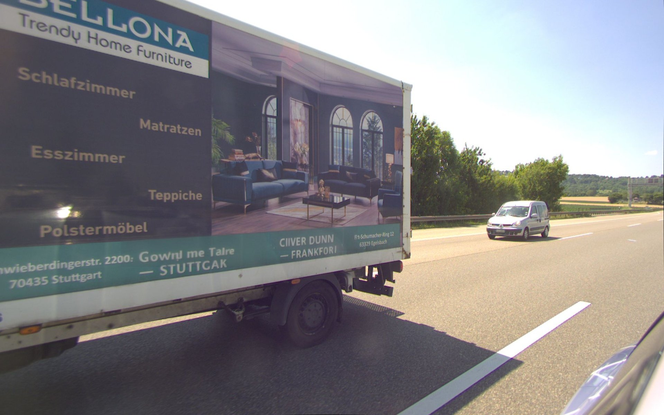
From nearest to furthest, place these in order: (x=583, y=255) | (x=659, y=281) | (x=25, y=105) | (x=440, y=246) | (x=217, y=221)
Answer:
1. (x=25, y=105)
2. (x=217, y=221)
3. (x=659, y=281)
4. (x=583, y=255)
5. (x=440, y=246)

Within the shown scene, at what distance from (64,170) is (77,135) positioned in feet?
0.81

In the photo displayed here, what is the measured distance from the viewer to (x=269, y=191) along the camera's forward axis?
3.14 m

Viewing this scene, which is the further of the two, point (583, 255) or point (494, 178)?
point (494, 178)

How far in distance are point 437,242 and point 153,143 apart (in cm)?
1286

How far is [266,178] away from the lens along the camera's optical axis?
3.12 meters

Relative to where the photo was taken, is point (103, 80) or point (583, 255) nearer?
point (103, 80)

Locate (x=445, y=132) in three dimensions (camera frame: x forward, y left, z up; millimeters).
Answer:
(31544, -10884, 6285)

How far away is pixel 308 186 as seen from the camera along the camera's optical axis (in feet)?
11.2

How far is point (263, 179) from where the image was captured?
10.2 ft

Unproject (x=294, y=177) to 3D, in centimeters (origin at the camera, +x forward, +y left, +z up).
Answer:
(332, 32, 24)

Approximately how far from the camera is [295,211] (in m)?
3.29

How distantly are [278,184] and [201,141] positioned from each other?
77 centimetres

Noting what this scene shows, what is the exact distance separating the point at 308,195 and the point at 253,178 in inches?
25.0

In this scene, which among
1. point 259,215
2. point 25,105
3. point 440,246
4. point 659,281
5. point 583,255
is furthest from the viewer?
point 440,246

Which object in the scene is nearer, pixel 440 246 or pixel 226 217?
pixel 226 217

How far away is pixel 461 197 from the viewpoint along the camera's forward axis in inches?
1220

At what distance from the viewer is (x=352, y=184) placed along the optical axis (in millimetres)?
3816

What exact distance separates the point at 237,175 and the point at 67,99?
1.25m

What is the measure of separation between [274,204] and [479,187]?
3475cm

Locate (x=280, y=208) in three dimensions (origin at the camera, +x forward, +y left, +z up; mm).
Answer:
(3203, 437, -39)

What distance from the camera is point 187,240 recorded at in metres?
2.64

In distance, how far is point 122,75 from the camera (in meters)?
2.35
